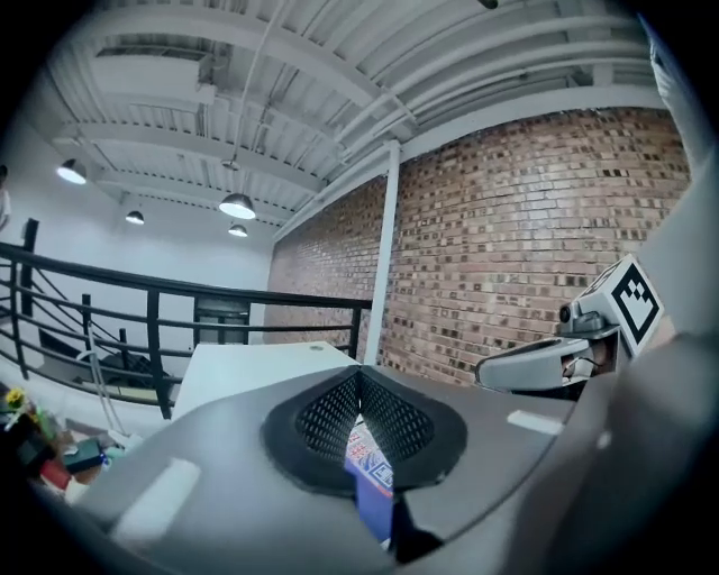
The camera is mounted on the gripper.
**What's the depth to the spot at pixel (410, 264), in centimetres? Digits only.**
130.6

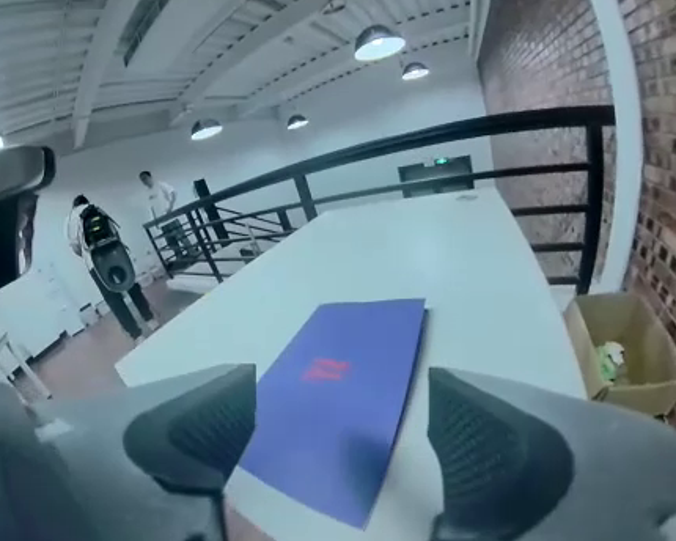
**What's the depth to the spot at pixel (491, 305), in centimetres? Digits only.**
24.4

